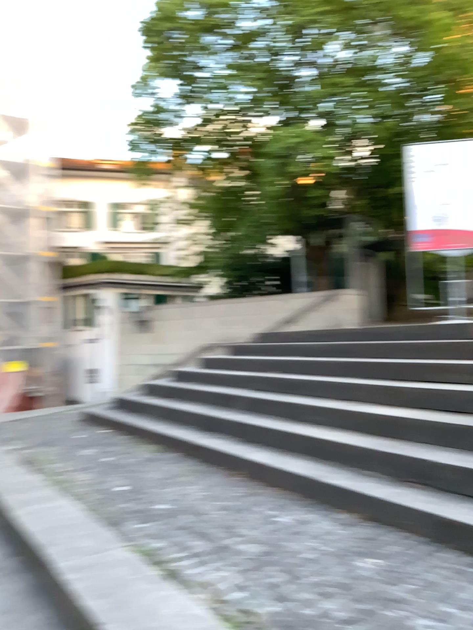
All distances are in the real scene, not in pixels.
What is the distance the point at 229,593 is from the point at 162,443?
115 inches

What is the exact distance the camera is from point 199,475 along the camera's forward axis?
372cm

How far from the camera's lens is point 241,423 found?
4.70m

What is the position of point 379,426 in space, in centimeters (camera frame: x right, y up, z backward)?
(99, -81, -365)

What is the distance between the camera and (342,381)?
15.6 feet

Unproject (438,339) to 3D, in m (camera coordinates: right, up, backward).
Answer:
(1.83, -0.28, -4.77)

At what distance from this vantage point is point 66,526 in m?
2.88

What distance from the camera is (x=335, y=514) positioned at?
9.26 feet

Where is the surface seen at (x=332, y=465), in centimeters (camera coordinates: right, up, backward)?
(62, -101, -338)

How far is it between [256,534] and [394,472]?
0.96 meters

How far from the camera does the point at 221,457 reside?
4160 millimetres

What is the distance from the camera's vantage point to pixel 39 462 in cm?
433

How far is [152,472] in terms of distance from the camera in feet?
12.6

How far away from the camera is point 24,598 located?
7.67 ft

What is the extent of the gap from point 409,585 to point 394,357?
9.81 feet

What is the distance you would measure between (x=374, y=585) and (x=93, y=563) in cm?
121
